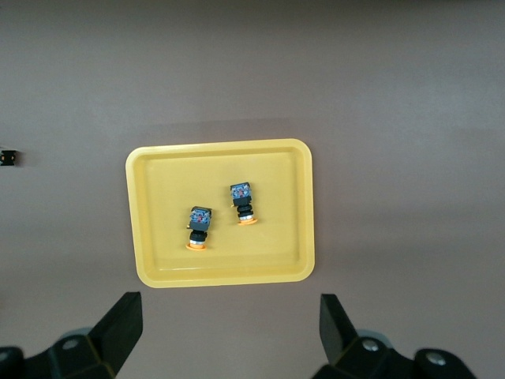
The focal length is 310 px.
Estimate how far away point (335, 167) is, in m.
0.574
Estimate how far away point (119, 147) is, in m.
0.572
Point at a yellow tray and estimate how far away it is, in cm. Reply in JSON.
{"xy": [141, 230], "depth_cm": 57.7}
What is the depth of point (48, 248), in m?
0.596
